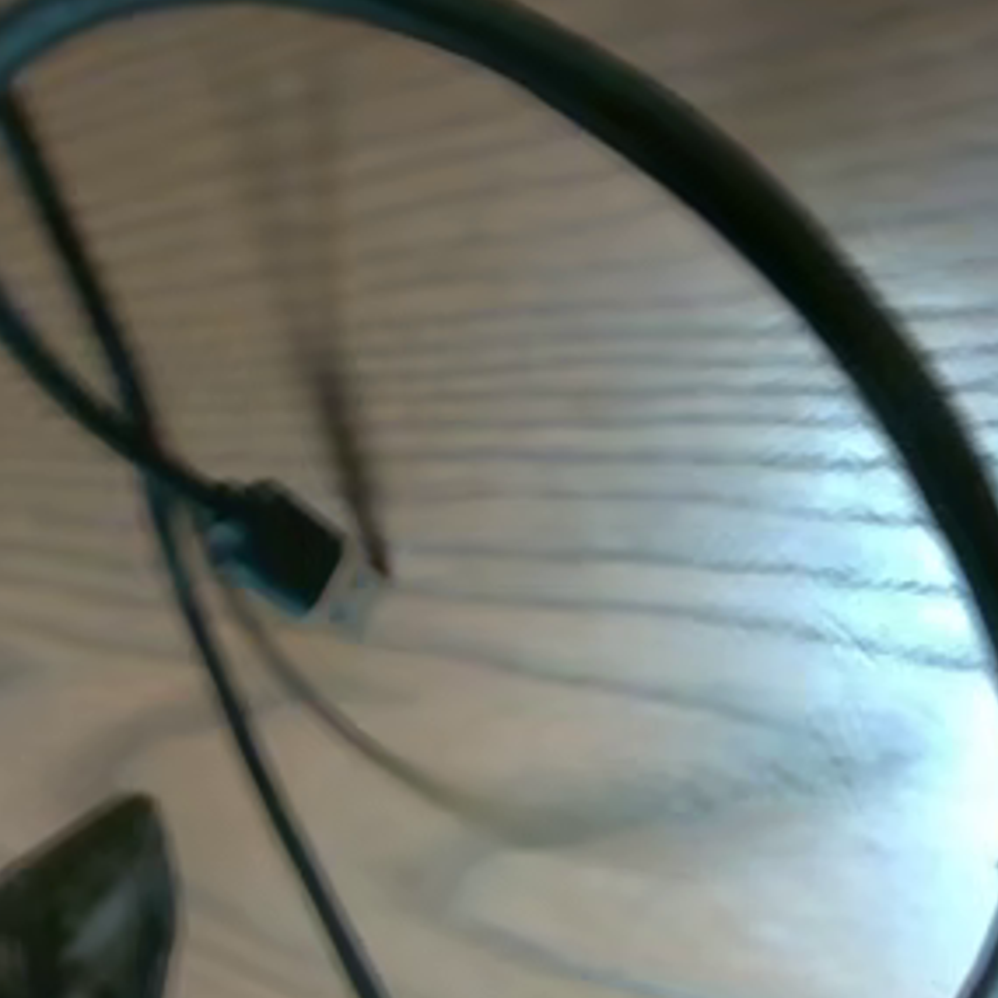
breadth of the small plug seen at (281, 555): 1.5 cm
the small plug seen at (281, 555) tip-to-tip length: 3.0 cm
